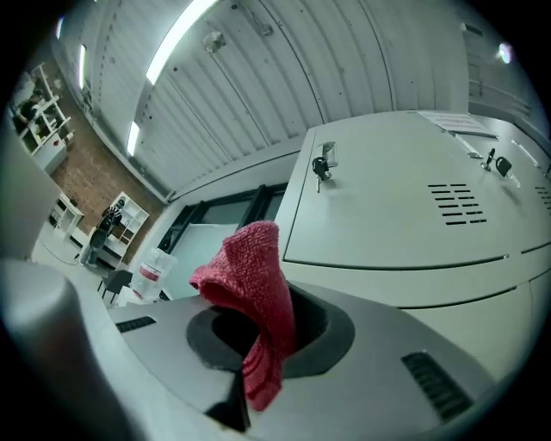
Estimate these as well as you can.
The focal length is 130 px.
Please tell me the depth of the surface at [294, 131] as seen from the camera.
Roughly 51.5 inches

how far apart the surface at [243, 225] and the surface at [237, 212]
Roughly 24.9 inches

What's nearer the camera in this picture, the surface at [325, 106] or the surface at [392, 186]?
The surface at [392, 186]

